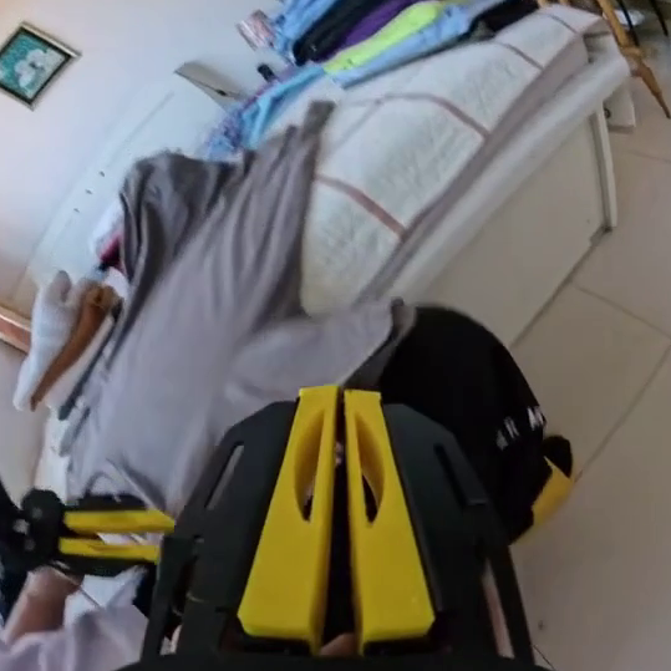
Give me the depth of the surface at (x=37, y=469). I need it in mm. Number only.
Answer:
1072
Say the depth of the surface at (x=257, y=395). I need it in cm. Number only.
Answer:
33.0
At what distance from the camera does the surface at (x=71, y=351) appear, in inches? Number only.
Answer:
33.0
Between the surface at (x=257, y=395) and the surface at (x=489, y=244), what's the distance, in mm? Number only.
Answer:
532
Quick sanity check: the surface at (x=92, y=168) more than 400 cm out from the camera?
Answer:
no
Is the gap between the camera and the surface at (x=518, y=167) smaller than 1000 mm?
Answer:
yes
